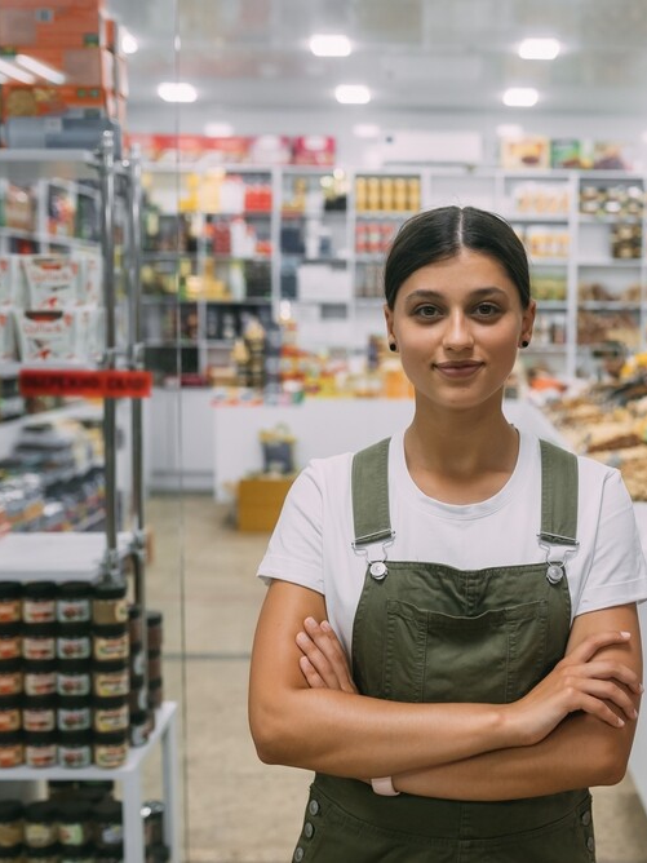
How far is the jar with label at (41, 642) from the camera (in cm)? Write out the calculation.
Edge pixels: (39, 623), (39, 661)
Real span ≈ 8.4 cm
Span in pixels = 661 - 623 = 38 px
Focal length ≈ 1150 px
Depth = focal length × real span / span in pixels = 1150 × 8.4 / 38 = 254.2 cm
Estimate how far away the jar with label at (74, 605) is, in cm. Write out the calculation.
Edge pixels: (74, 581), (74, 623)
Real span ≈ 9.3 cm
Span in pixels = 623 - 581 = 42 px
Depth = focal length × real span / span in pixels = 1150 × 9.3 / 42 = 254.6 cm
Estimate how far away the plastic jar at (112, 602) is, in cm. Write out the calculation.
Edge pixels: (110, 584), (110, 625)
Real span ≈ 9.2 cm
Span in pixels = 625 - 584 = 41 px
Depth = focal length × real span / span in pixels = 1150 × 9.2 / 41 = 258.0 cm
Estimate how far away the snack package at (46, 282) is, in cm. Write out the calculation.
Edge pixels: (23, 282), (79, 282)
Real span ≈ 12.4 cm
Span in pixels = 79 - 23 = 56 px
Depth = focal length × real span / span in pixels = 1150 × 12.4 / 56 = 254.6 cm
